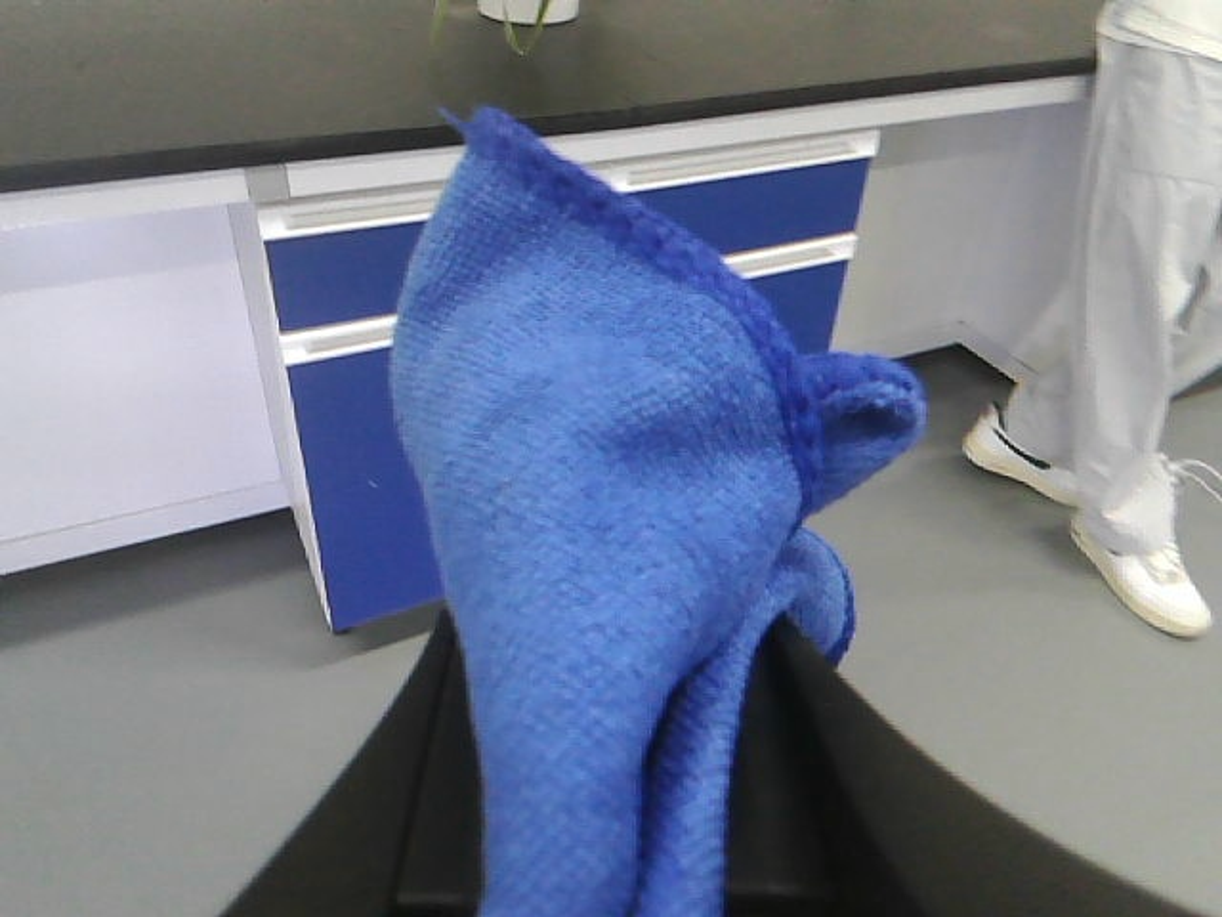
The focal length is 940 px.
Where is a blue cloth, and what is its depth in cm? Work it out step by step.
Location: (625, 440)
Opposite edges: (485, 882), (699, 242)
Apparent span = sqrt((699 - 485)^2 + (882 - 242)^2) = 675 px
Real span: about 6.9 cm
Depth = focal length * real span / apparent span = 940 * 6.9 / 675 = 9.6 cm
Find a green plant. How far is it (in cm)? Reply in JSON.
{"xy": [516, 42], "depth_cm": 121.3}
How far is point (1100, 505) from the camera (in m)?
1.515
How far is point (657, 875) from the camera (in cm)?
8.3
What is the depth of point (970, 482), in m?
1.791
